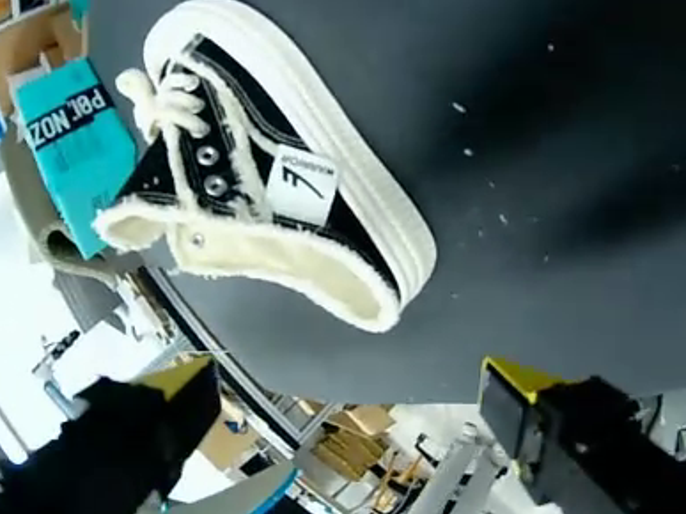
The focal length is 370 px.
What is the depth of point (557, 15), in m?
0.110
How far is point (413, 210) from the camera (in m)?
0.213
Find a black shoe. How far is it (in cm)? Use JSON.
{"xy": [270, 197], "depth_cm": 18.2}
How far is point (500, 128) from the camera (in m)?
0.155
